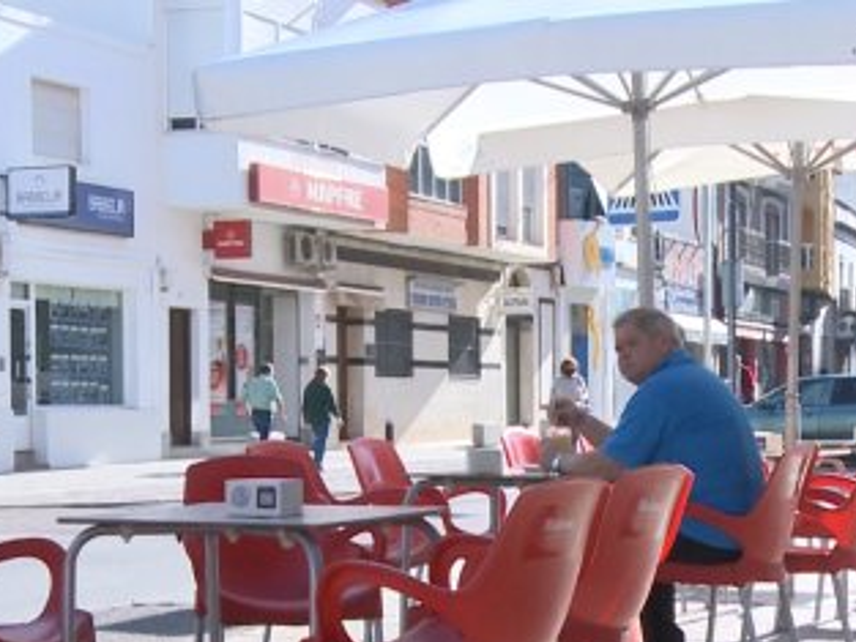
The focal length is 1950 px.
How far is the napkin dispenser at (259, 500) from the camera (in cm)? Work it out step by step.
Edges: (225, 498), (304, 498)
Physical span ≈ 23.3 cm
Apparent span = 304 - 225 = 79 px
Distance = focal length * physical span / apparent span = 1950 * 23.3 / 79 = 575.1 cm
